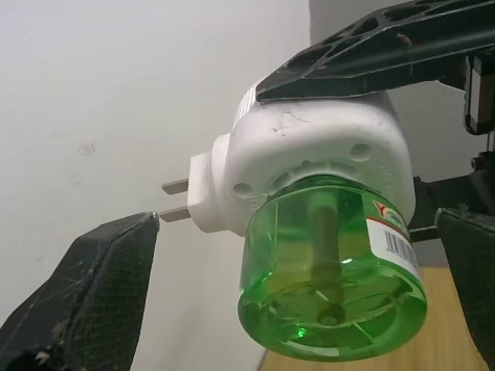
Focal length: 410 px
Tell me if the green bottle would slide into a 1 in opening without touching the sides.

no

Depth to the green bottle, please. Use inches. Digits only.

3.5

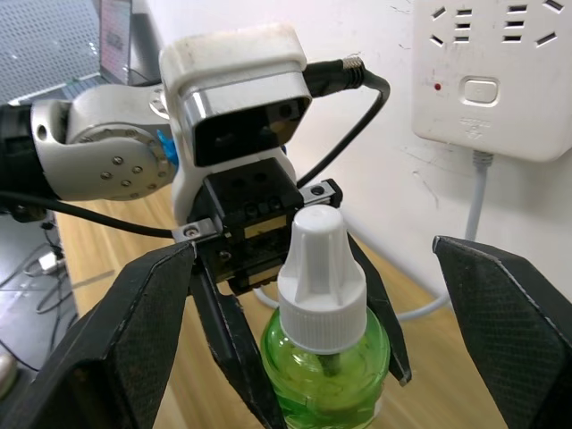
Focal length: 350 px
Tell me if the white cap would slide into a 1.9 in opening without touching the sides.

yes

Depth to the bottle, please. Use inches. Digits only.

4.0

